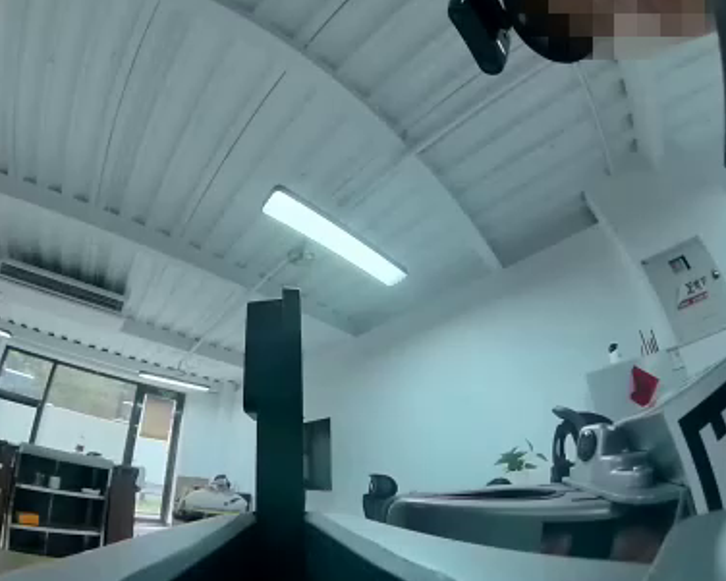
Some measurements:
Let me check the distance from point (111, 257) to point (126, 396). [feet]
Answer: Looks like 9.8 feet.
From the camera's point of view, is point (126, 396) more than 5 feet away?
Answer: Yep
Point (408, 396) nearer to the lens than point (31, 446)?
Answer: Nope
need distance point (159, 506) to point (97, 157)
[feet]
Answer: That's roughly 17.1 feet.
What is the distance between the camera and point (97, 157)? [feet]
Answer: That's 4.9 feet.
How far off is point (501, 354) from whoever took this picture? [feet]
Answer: Around 7.7 feet.
